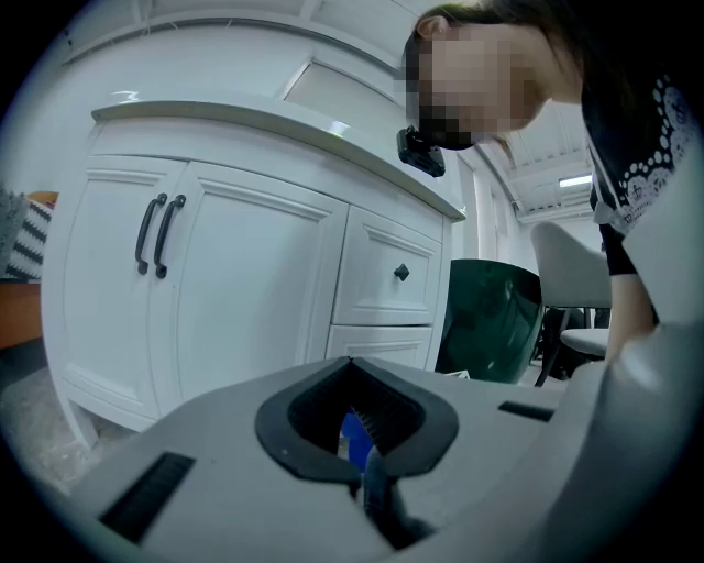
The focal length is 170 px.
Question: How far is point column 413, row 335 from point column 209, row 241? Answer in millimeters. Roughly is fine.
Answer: 444

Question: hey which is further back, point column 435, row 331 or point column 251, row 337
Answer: point column 435, row 331

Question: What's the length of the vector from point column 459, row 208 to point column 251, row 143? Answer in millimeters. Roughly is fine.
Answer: 523

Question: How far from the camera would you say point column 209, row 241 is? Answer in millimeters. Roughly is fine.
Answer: 200

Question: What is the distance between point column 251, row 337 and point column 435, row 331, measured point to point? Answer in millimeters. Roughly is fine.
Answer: 434

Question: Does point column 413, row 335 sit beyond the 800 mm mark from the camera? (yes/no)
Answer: No.

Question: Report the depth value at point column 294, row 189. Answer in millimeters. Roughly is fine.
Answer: 252

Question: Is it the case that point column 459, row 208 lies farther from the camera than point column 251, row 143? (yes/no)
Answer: Yes.

